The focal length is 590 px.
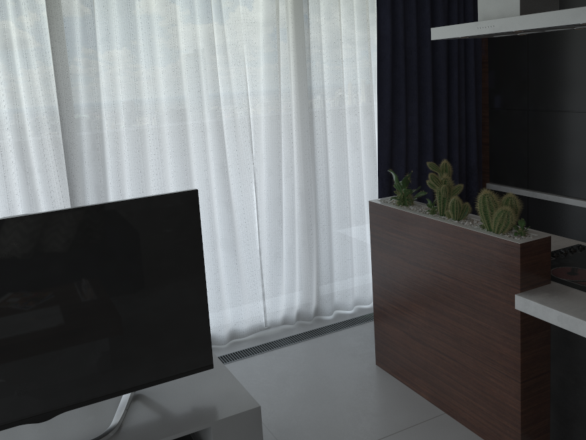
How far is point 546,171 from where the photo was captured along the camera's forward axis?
404cm

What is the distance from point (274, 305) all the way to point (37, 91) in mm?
1959

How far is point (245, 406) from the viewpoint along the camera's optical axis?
2.23 metres

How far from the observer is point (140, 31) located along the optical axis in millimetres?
3248

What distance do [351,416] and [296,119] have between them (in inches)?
71.5

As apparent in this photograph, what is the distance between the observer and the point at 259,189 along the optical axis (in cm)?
375

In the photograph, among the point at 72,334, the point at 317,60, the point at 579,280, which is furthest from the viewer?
the point at 317,60

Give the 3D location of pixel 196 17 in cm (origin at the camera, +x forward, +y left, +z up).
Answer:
(337, 57, 118)

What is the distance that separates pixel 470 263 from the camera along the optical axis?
2653mm

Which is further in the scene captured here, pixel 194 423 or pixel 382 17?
pixel 382 17

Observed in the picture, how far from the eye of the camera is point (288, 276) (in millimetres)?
3991

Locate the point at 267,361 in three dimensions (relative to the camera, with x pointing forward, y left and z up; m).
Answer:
(3.62, 0.15, -0.84)

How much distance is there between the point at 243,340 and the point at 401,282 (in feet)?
4.10

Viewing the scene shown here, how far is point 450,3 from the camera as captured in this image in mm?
4127

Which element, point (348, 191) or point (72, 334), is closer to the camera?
point (72, 334)

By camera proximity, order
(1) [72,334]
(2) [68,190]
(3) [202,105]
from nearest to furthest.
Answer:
(1) [72,334]
(2) [68,190]
(3) [202,105]

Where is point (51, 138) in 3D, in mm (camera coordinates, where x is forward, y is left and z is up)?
(3157, 1308, 438)

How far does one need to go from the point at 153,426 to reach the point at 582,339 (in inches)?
66.0

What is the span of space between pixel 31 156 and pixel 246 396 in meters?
1.79

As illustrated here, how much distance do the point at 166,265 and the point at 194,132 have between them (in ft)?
4.99

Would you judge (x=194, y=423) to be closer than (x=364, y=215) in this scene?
Yes

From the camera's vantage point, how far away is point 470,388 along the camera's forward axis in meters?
2.81

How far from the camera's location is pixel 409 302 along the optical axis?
3.11 metres
